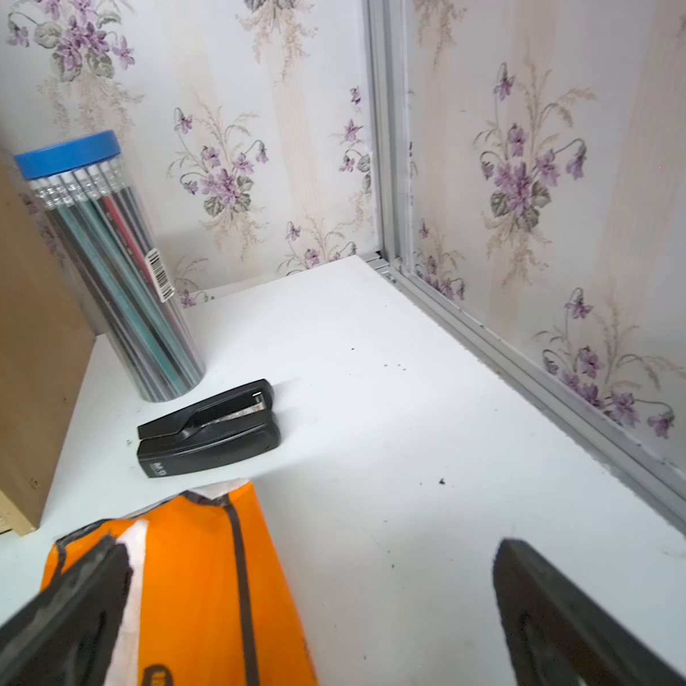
From the hand's current position, the orange pack at column 201, row 594 is to the left.
The forward distance from the fingertips along the approach axis to the orange pack at column 201, row 594 is three centimetres.
